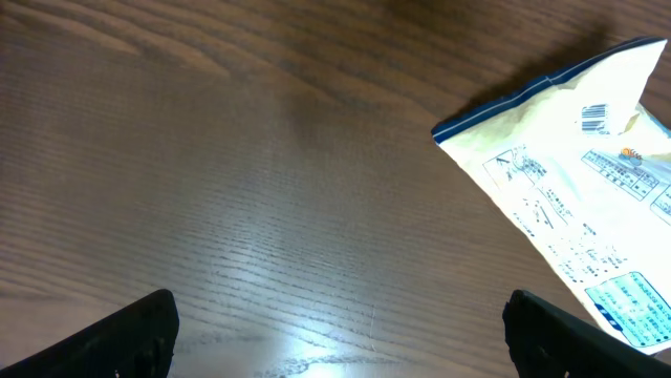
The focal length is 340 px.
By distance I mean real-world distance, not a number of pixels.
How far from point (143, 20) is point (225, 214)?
142mm

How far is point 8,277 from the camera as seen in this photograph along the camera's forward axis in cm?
24.4

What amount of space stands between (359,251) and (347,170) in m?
0.060

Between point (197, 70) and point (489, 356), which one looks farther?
point (489, 356)

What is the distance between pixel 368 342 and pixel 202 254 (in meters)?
0.142

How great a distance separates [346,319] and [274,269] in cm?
6.7

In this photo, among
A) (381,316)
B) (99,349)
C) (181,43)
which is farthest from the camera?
(381,316)

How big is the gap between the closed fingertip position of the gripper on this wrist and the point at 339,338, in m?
0.184

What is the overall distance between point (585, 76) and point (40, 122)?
0.356 m

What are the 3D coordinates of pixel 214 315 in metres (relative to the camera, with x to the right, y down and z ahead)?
(-0.093, 0.094, 0.254)

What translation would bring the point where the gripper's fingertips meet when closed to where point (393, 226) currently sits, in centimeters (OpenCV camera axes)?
(4.2, -0.7, 15.6)

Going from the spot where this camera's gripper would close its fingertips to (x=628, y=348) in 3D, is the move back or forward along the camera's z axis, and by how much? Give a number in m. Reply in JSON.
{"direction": "back", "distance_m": 0.033}

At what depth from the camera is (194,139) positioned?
237mm

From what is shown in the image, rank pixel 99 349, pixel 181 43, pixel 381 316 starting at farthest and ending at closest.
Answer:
pixel 381 316, pixel 181 43, pixel 99 349

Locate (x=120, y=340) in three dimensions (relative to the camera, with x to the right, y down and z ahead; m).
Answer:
(-0.047, 0.032, 0.072)

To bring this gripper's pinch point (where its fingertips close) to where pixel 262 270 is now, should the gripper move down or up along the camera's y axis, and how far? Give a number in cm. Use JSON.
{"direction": "down", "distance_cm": 2.5}

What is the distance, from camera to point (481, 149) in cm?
24.2

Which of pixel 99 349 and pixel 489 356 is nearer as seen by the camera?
pixel 99 349

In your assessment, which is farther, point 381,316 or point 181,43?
point 381,316

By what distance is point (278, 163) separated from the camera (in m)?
0.241

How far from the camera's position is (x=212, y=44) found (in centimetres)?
22.9

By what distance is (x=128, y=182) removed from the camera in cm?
23.9

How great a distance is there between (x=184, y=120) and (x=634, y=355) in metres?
0.249

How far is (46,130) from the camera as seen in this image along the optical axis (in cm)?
23.2

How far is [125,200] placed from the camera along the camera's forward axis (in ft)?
0.788

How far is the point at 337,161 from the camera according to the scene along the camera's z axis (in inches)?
9.56

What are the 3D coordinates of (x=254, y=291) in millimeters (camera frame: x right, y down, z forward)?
(-62, 75, 253)
